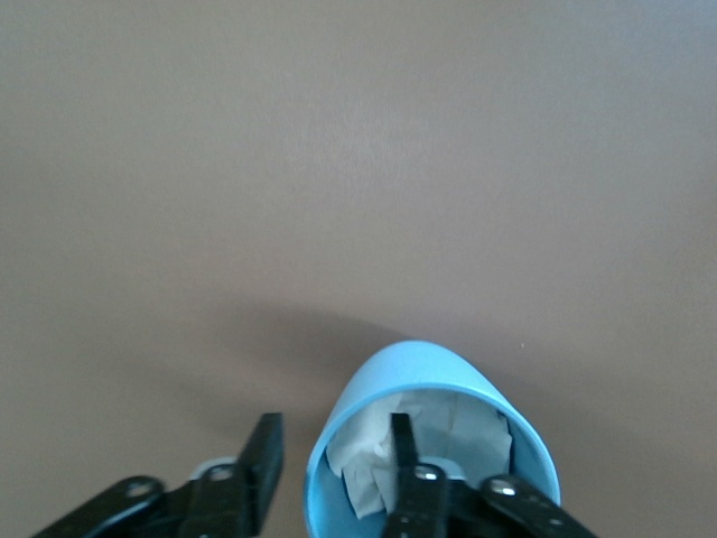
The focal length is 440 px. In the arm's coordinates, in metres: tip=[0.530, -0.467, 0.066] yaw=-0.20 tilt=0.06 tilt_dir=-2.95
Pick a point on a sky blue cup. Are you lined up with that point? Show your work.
Sky blue cup: at (407, 364)
Where the gripper would land: (334, 438)
Gap right in the picture ~ 0.028 m
Gap up in the picture ~ 0.024 m
Picture right, in the arm's axes = (cos(yaw), sin(yaw)) = (cos(-0.20), sin(-0.20)) = (0.980, -0.199)
Picture up, in the arm's axes = (-sin(yaw), cos(yaw)) = (0.199, 0.980)
Move = gap right * picture right + gap up * picture up = 0.028 * (0.980, -0.199) + 0.024 * (0.199, 0.980) = (0.032, 0.018) m
Target = tip + move = (0.530, -0.467) + (0.032, 0.018) = (0.562, -0.449) m
Distance to move = sqrt(0.032**2 + 0.018**2) = 0.037 m
Lined up (within 0.02 m)? 0.037 >= 0.02, so no
